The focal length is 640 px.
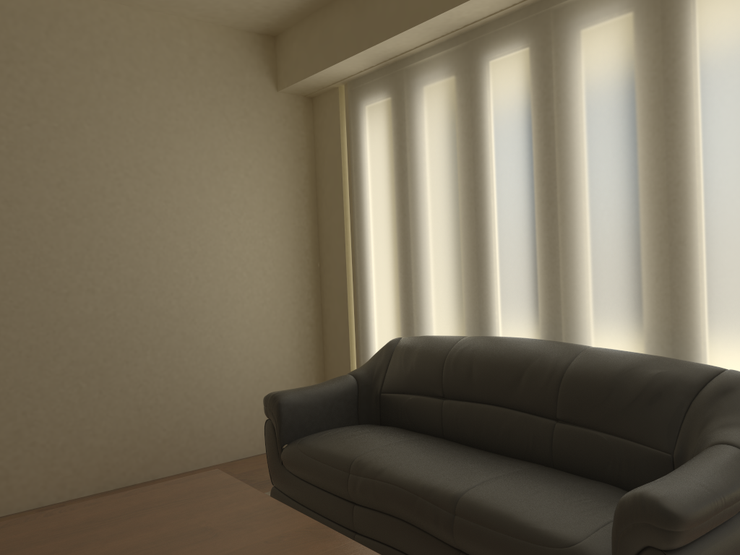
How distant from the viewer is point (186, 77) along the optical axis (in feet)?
14.0

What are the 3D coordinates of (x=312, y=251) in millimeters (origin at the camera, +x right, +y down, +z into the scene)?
(-435, -194, 4848)

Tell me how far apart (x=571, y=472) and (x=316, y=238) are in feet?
9.12

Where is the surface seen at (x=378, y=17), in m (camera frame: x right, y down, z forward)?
(0.05, -1.51, 3.74)

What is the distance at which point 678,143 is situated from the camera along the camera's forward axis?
267cm

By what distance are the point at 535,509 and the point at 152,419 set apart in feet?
8.95

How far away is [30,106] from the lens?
3679mm

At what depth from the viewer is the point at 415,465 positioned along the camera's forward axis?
269 cm

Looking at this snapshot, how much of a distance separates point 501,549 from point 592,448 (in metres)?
0.64

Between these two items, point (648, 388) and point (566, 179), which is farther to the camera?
point (566, 179)

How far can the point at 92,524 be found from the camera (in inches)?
84.8

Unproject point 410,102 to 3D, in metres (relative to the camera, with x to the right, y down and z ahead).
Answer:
(0.25, -1.08, 3.97)

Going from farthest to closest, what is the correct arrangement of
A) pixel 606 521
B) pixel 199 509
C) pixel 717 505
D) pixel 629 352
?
pixel 629 352
pixel 199 509
pixel 606 521
pixel 717 505

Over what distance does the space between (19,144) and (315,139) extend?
2006mm

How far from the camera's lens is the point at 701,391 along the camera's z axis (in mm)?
2353

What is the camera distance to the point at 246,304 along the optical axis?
14.8 feet

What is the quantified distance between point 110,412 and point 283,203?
1.84 meters

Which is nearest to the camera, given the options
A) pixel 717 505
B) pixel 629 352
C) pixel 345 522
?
pixel 717 505

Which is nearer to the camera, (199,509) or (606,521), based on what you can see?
(606,521)

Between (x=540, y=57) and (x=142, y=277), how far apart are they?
8.81 ft

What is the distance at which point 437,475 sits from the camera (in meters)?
2.56

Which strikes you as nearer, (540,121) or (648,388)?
(648,388)

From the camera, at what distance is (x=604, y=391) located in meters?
2.55
